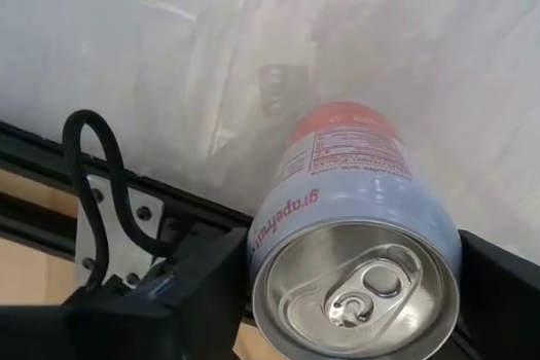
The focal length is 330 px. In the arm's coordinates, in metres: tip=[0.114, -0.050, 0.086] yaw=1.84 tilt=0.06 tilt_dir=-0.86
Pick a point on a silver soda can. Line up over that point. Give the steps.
Silver soda can: at (355, 258)
Where the gripper would land: (338, 246)
Gap right in the image ≈ 0.004 m
Gap up in the image ≈ 0.009 m (measured in the arm's xy plane; from this camera angle, the point appears below the landing spot)
Image right, in the arm's axes = (cos(yaw), sin(yaw)) = (cos(1.84), sin(1.84)) = (-0.266, 0.964)
Image up, in the arm's axes = (-sin(yaw), cos(yaw)) = (-0.964, -0.266)
Move = gap right · image right + gap up · image up = 0.004 · (-0.266, 0.964) + 0.009 · (-0.964, -0.266) = (-0.010, 0.001) m
Target = tip + move = (0.114, -0.050) + (-0.010, 0.001) = (0.104, -0.049) m
Length of the move = √((-0.010)² + 0.001²) = 0.010 m
Lined up before the move (within 0.02 m)? 0.010 < 0.02, so yes
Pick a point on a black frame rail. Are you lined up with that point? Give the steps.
Black frame rail: at (37, 154)
Where the gripper would land: (338, 246)
Gap right in the image ≈ -0.181 m
Gap up in the image ≈ 0.003 m
Image right, in the arm's axes = (cos(yaw), sin(yaw)) = (cos(1.84), sin(1.84)) = (-0.266, 0.964)
Image up, in the arm's axes = (-sin(yaw), cos(yaw)) = (-0.964, -0.266)
Move = gap right · image right + gap up · image up = -0.181 · (-0.266, 0.964) + 0.003 · (-0.964, -0.266) = (0.045, -0.175) m
Target = tip + move = (0.114, -0.050) + (0.045, -0.175) = (0.159, -0.225) m
Length of the move = √(0.045² + (-0.175)²) = 0.181 m
Lined up (within 0.02 m)? 0.181 ≥ 0.02, so no
